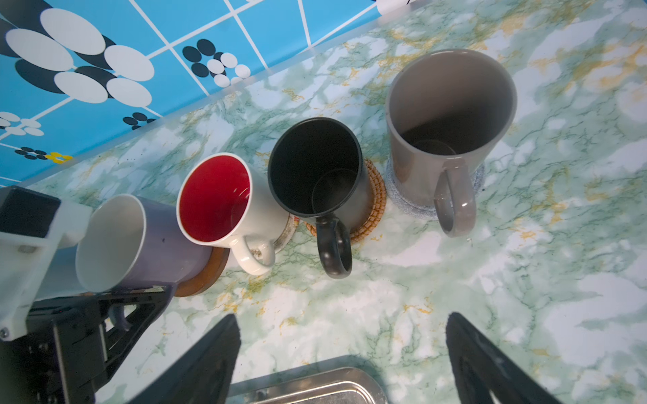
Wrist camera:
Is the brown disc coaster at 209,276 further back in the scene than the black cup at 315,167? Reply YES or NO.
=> YES
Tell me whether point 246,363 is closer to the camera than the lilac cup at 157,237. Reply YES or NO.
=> NO
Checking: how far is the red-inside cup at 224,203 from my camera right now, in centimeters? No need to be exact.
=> about 27 cm
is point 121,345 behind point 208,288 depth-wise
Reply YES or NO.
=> NO
